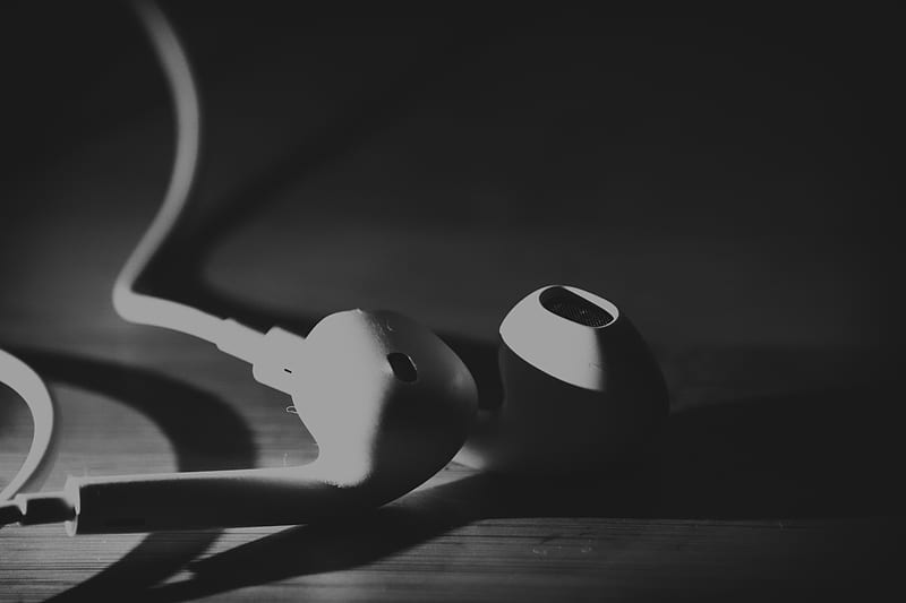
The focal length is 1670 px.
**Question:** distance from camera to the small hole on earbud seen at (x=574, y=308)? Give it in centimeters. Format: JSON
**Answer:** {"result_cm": 15.6}

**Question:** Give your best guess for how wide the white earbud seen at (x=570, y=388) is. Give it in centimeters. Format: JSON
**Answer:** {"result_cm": 1.7}

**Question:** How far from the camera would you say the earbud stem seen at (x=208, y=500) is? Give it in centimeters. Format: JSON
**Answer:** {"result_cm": 13.9}

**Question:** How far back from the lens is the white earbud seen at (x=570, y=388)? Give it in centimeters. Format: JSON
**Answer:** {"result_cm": 14.9}

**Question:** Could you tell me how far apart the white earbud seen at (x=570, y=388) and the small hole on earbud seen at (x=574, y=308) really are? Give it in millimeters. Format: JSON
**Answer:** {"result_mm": 11}

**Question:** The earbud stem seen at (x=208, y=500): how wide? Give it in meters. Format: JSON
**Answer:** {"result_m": 0.005}

